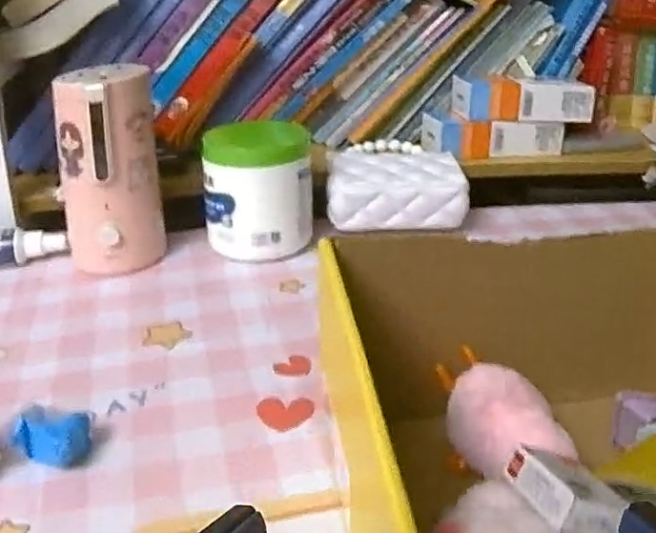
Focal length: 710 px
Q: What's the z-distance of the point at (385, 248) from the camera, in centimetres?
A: Close to 35.3 centimetres.
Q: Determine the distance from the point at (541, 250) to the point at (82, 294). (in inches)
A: They're about 14.5 inches apart.
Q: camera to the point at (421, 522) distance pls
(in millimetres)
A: Roughly 330 millimetres.
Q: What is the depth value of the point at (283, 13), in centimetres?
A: Approximately 68.4 centimetres.
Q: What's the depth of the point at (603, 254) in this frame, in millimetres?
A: 366 millimetres, roughly.
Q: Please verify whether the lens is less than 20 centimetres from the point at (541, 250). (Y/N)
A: N
